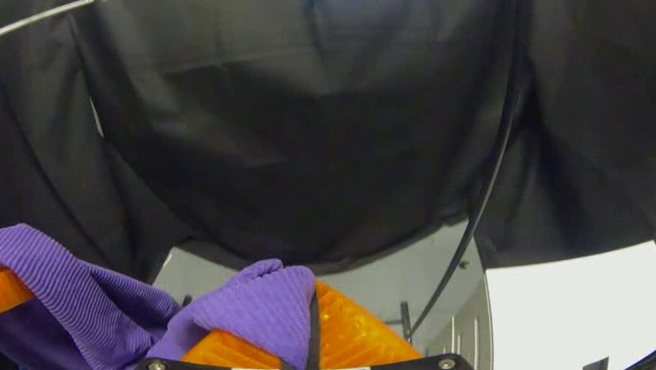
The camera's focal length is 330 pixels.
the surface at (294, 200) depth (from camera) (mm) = 1096
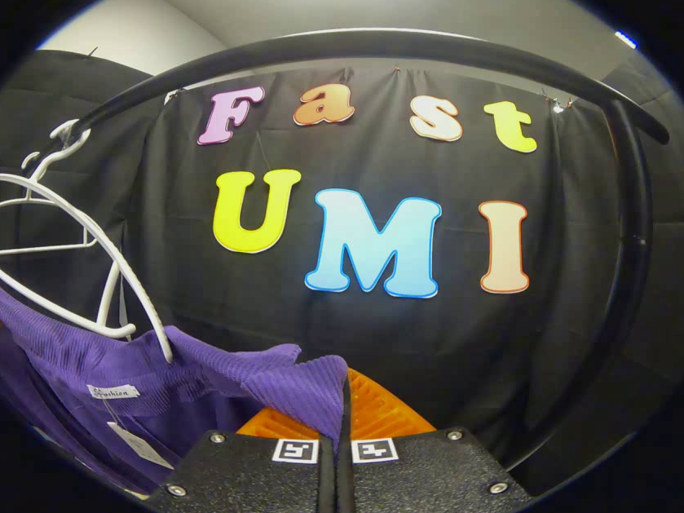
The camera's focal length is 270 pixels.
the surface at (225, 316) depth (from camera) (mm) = 742
